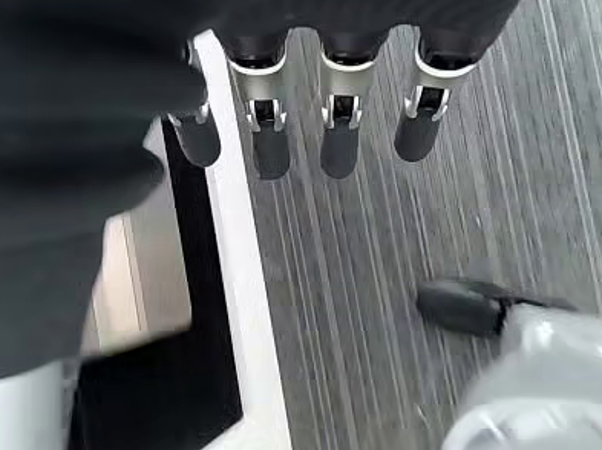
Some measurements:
> how far between point x=576, y=210 and point x=457, y=66
In m, please. A rough figure will do. Tell me briefly.
0.56 meters or so.
> Tell me the distance from the viewpoint to point x=524, y=404. In m, please. A rough figure will do. Tell me briefly.
Around 0.25 meters.
> Depth to point x=368, y=326, please. In m, please. A rough figure will do. Tell me briefly.
0.67 meters or so.
> Which would the camera see as farther away: point x=135, y=187 or point x=576, y=210? Tell me briefly.
Point x=576, y=210 is farther.
> Need depth of point x=264, y=361 from the camera. In m, please. A rough figure will do. Tell me briefly.
Approximately 0.69 meters.
> For my depth test, please say which of point x=152, y=420 and point x=457, y=66 is the farther object. Tell me briefly.
Point x=152, y=420, I'd say.
> How far off is point x=264, y=361 from point x=524, y=404 in m? A rough figure will do. Tell me briefly.
It comes to 0.48 meters.
> How far is point x=368, y=326 to point x=152, y=420 in m? A rough figure will do. Tell me briefly.
I'd say 0.32 meters.
